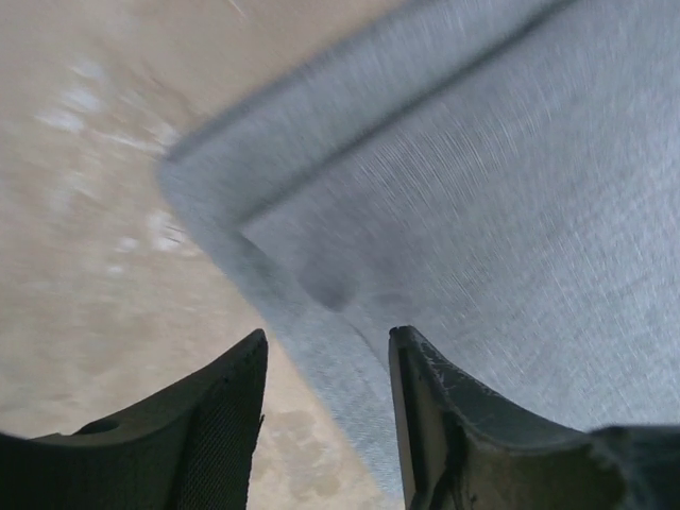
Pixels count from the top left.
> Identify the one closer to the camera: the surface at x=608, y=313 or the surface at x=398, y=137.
Of the surface at x=608, y=313 and the surface at x=398, y=137, the one in front from the camera's view is the surface at x=398, y=137.
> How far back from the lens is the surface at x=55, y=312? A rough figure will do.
The z-distance from the camera to the surface at x=55, y=312 is 19 cm.
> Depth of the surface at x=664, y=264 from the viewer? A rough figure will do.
In this image, the depth of the surface at x=664, y=264 is roughly 20 cm.
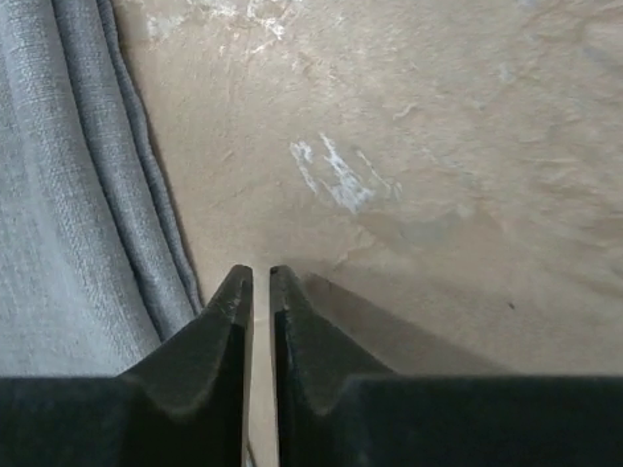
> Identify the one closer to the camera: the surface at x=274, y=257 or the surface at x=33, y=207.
Of the surface at x=274, y=257 and the surface at x=33, y=207, the one in front from the camera's view is the surface at x=274, y=257.
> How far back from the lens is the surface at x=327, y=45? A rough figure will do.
The z-distance from the camera to the surface at x=327, y=45 is 14 cm.
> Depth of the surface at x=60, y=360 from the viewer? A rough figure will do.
In this image, the depth of the surface at x=60, y=360 is roughly 20 cm.
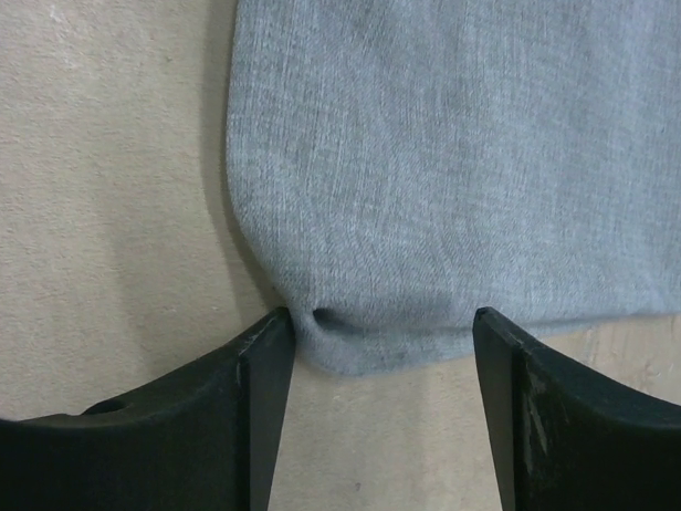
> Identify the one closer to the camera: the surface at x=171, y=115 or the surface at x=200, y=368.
Of the surface at x=171, y=115 and the surface at x=200, y=368, the one in front from the camera's view is the surface at x=200, y=368.
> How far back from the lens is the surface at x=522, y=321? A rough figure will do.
The z-distance from the camera to the surface at x=522, y=321 is 19 cm.
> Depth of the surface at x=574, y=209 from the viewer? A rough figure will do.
In this image, the depth of the surface at x=574, y=209 is roughly 20 cm.
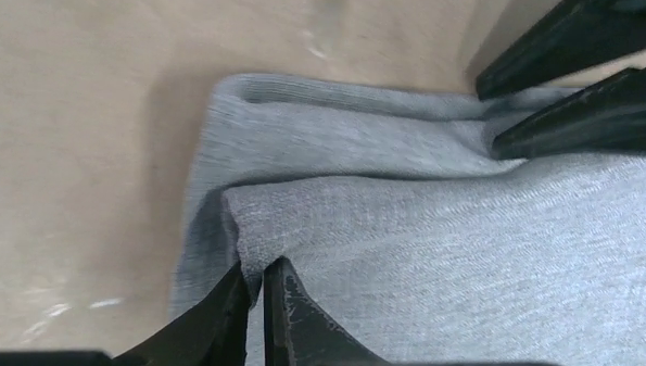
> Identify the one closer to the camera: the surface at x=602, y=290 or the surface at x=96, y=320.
Of the surface at x=602, y=290 and the surface at x=96, y=320, the one in front from the camera's view is the surface at x=96, y=320.
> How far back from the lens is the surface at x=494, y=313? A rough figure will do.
The z-distance from the camera to the surface at x=494, y=313 is 20 cm.
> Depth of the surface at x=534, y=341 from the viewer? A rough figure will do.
In this image, the depth of the surface at x=534, y=341 is roughly 22 cm.
